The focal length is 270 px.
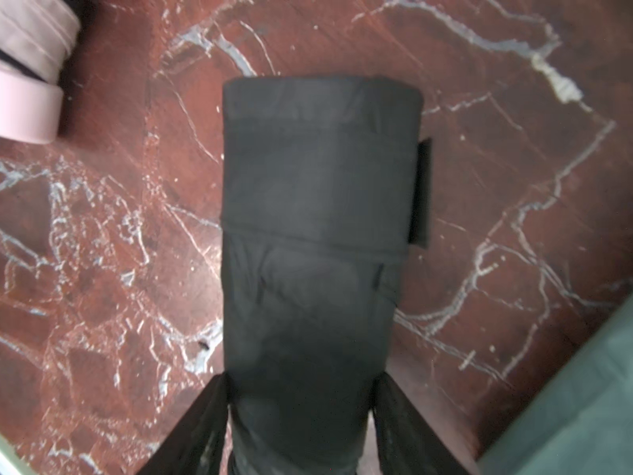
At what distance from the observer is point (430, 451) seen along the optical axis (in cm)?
6.4

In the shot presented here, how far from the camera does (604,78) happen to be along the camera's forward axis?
96 millimetres

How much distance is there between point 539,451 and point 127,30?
21.4cm

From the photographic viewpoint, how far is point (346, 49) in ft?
0.333

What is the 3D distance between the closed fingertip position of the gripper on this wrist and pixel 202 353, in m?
0.057

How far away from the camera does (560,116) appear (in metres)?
0.099

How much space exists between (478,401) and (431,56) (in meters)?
0.127

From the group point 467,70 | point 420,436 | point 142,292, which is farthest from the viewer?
point 142,292

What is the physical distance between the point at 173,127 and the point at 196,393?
11.7 cm

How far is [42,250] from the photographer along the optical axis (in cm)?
12.6

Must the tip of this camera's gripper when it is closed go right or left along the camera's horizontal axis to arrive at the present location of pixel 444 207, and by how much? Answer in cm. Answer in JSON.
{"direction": "right", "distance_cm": 5.5}

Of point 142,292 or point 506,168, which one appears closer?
point 506,168

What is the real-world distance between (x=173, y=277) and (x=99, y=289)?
4.2cm

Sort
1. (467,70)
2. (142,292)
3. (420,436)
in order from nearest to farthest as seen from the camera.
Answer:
(420,436)
(467,70)
(142,292)

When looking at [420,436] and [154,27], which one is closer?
[420,436]

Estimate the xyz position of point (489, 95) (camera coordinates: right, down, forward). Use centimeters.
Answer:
(6.2, -4.8, 10.0)

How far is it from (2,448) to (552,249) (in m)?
0.295

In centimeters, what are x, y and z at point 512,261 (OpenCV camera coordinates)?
(7.4, 0.8, 10.7)

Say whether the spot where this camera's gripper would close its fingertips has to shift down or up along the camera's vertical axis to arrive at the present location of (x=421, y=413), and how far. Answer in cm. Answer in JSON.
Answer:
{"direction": "down", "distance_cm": 2.1}

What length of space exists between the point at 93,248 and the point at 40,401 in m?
0.093

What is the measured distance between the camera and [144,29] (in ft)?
0.350

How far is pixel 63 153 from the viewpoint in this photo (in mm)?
118

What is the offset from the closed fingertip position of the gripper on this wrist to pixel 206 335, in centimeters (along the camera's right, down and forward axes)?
(-4.6, -0.7, 2.7)

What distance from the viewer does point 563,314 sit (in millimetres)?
108

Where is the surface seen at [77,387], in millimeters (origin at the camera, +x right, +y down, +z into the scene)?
(-128, 75, 134)

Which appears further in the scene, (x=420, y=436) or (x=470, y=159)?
(x=470, y=159)

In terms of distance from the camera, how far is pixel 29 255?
0.127m
